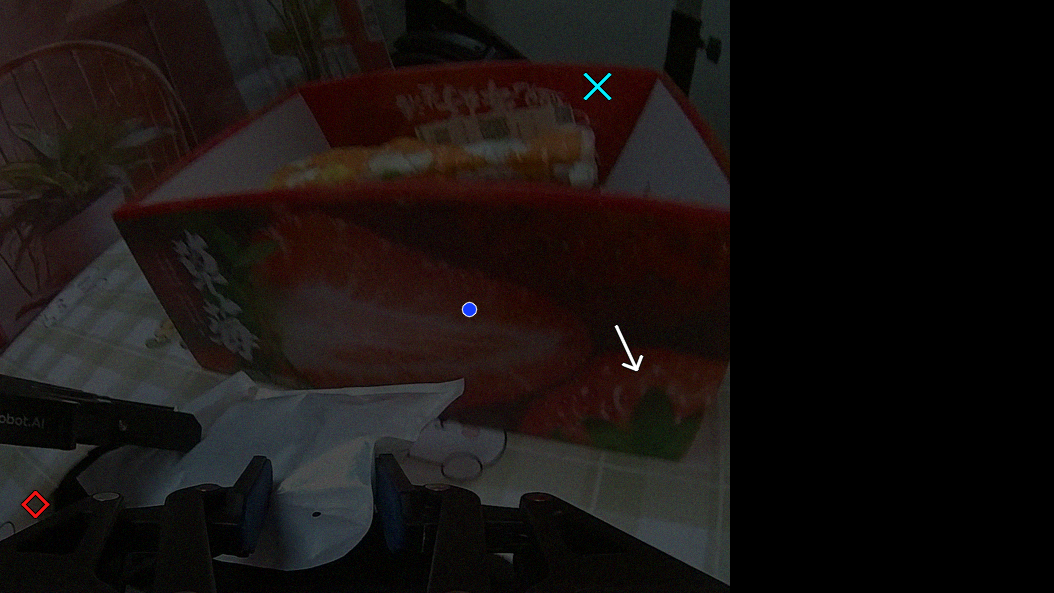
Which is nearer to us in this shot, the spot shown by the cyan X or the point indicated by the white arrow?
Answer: The point indicated by the white arrow, by the look of it.
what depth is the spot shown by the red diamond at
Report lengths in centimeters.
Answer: Its depth is about 24.1 centimetres.
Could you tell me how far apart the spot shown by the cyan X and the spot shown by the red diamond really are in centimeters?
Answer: Estimated: 50.1 centimetres.
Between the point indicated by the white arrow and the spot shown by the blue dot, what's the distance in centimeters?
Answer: 7.1 centimetres
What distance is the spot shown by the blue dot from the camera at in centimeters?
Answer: Looks like 17.7 centimetres.
